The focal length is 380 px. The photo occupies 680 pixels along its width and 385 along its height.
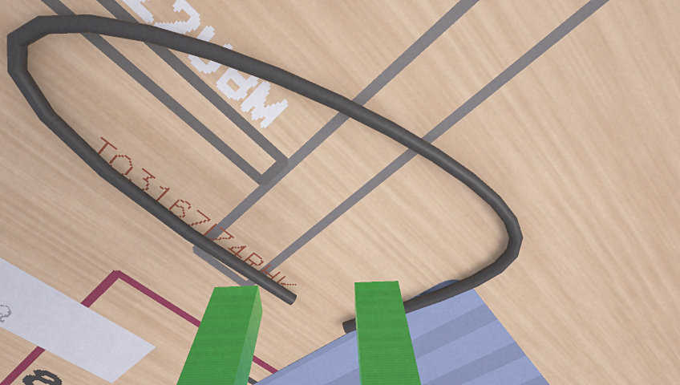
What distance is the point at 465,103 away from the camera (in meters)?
0.123

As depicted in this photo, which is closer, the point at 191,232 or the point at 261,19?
the point at 261,19

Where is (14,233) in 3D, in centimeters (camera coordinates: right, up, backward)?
(-12.4, -1.5, -14.4)

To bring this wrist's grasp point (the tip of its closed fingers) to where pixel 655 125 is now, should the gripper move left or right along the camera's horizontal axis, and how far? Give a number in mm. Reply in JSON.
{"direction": "right", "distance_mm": 115}

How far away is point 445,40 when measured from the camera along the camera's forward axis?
0.373 feet

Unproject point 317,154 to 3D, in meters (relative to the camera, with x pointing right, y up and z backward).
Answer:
(-0.008, 0.013, -0.131)

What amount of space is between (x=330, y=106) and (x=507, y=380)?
0.166 m

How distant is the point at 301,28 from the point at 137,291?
0.125 meters

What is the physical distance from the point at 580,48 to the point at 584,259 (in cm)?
8.5

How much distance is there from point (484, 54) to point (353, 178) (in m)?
0.057

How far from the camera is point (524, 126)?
0.127 meters

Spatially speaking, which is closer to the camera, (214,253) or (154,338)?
(214,253)

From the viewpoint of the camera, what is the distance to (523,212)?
0.143 meters

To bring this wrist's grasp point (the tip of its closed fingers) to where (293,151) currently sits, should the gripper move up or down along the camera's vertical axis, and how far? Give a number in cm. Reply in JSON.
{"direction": "up", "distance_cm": 4.3}

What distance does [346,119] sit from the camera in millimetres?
125

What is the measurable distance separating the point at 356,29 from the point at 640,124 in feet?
0.329

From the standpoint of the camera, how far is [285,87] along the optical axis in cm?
11.6

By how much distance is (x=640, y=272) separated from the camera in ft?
0.519

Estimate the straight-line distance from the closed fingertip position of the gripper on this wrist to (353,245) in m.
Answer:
0.045

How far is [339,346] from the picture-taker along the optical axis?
0.177 meters

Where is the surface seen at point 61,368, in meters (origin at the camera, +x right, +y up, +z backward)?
(-0.133, -0.084, -0.182)

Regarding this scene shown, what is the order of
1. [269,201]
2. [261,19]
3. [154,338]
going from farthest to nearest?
[154,338], [269,201], [261,19]

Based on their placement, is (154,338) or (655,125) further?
(154,338)

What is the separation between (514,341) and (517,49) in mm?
131

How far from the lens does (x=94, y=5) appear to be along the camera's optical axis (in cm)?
10.8

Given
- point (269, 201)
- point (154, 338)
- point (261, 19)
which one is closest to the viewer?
point (261, 19)

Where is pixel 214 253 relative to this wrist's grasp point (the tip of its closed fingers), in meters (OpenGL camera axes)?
(-0.038, 0.006, -0.036)
